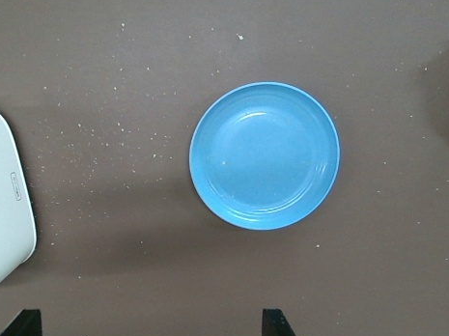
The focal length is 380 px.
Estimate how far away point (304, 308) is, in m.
0.561
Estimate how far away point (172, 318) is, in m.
0.566
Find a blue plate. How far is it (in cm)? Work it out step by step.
Pixel: (265, 153)
Edges: (189, 155), (339, 155)
Apparent size = 339 − 189 = 150 px
Real size ≈ 19.8 cm
Depth = focal length × real size ÷ apparent size = 380 × 19.8 ÷ 150 = 50.2 cm
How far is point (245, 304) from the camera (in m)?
0.561
